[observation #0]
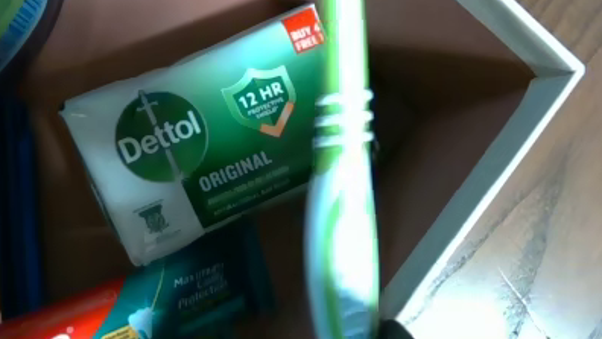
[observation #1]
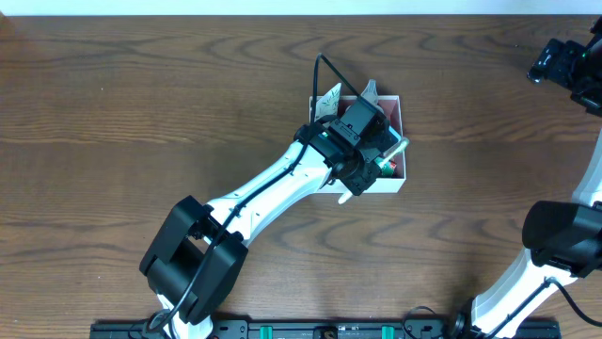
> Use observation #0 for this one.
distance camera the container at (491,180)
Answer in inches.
4.2
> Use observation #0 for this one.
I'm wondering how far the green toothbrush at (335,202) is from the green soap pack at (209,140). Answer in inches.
3.1
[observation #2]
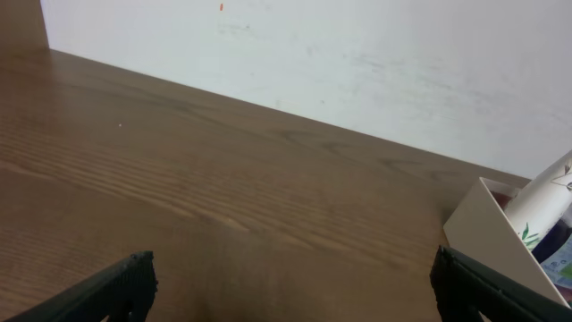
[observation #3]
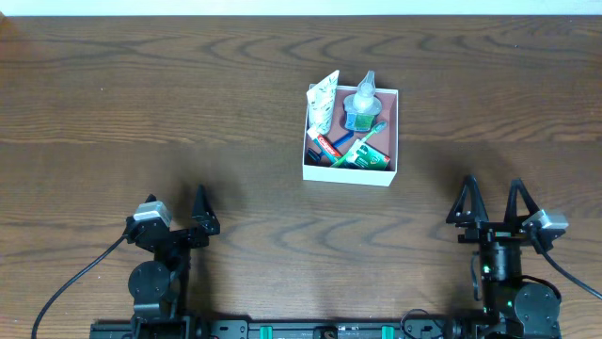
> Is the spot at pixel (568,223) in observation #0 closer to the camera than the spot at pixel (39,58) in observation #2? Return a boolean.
true
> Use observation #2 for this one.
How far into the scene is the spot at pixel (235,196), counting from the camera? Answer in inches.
14.6
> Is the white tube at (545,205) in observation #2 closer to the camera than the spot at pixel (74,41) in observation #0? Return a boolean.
false
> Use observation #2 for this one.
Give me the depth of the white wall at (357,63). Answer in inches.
21.9
